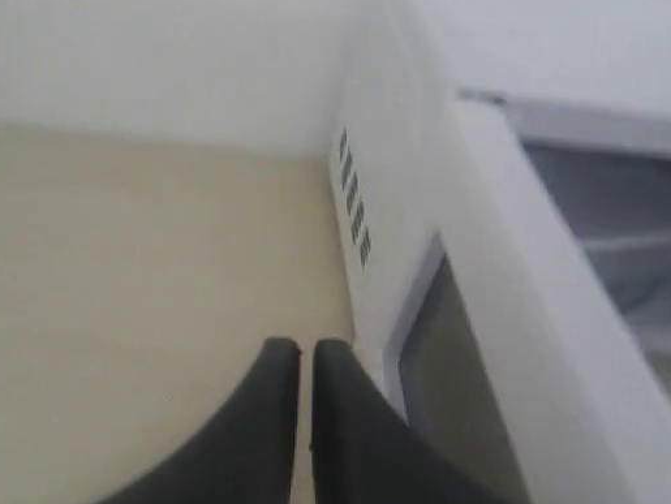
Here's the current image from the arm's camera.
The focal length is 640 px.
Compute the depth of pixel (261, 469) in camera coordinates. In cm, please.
7.2
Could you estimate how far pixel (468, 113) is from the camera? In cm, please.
35.1
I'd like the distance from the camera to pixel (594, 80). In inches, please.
16.0
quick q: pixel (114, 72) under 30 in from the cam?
Yes
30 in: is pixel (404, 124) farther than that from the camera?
No
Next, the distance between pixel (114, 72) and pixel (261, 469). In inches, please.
24.4
